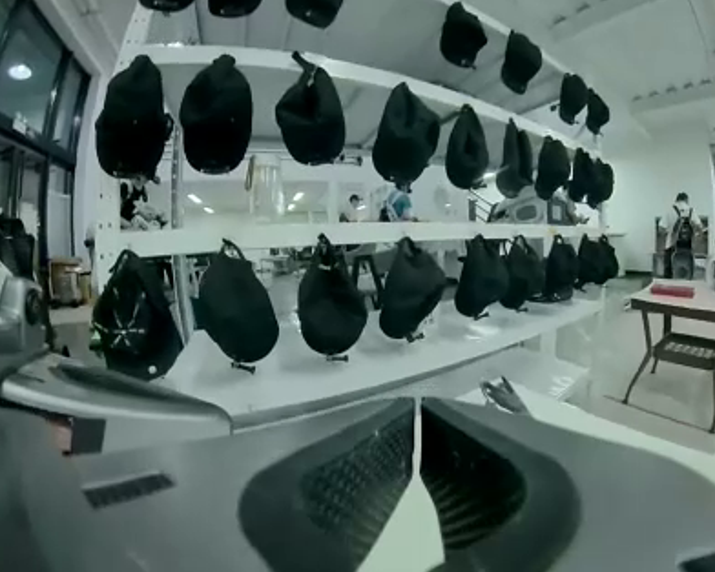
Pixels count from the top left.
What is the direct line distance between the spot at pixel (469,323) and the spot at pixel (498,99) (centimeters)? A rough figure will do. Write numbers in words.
one hundred thirty-five centimetres
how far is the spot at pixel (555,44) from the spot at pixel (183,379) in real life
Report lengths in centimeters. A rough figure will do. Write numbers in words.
three hundred eighteen centimetres
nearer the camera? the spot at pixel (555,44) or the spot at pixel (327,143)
the spot at pixel (327,143)
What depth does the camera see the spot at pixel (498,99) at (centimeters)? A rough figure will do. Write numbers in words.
one hundred twenty-eight centimetres
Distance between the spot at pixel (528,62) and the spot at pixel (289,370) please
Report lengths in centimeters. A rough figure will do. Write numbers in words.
one hundred thirty centimetres
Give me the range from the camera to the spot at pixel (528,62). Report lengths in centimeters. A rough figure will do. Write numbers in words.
seventy centimetres
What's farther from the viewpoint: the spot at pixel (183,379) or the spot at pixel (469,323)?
the spot at pixel (469,323)
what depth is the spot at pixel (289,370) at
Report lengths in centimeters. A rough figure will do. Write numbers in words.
seventy-three centimetres
